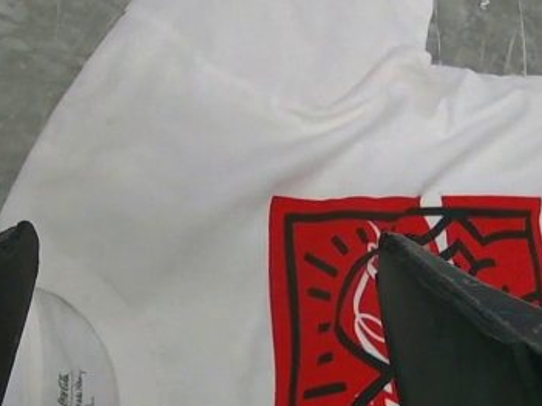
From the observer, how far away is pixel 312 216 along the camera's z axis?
407 mm

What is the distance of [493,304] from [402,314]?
0.107ft

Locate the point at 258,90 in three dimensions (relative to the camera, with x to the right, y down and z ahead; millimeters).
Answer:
(-9, -76, 407)

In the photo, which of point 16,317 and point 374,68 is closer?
point 16,317

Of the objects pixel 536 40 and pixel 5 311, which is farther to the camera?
pixel 536 40

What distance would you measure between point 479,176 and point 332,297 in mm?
172

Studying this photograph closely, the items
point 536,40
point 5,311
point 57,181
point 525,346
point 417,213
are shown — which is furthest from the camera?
point 536,40

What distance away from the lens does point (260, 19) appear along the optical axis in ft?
1.38

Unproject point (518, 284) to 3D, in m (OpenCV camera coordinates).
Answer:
(0.190, 0.063, 0.482)

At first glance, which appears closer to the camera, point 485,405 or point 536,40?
point 485,405

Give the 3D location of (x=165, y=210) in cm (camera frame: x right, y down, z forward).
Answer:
(-6.4, 0.4, 36.2)

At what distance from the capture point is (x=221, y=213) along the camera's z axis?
0.38m

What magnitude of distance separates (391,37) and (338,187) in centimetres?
14.0

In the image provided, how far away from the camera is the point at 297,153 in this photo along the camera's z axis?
1.342ft

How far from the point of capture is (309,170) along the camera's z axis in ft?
1.35

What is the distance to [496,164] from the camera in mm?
500

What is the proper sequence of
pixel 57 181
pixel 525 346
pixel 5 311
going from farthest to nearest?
pixel 57 181, pixel 5 311, pixel 525 346

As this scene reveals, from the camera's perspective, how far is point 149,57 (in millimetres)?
377

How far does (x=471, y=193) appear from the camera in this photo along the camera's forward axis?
48.0cm

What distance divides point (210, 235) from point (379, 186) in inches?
5.32

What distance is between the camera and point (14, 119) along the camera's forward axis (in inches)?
13.14

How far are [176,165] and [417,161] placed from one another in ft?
0.62

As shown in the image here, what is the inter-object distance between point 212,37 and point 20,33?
123 millimetres
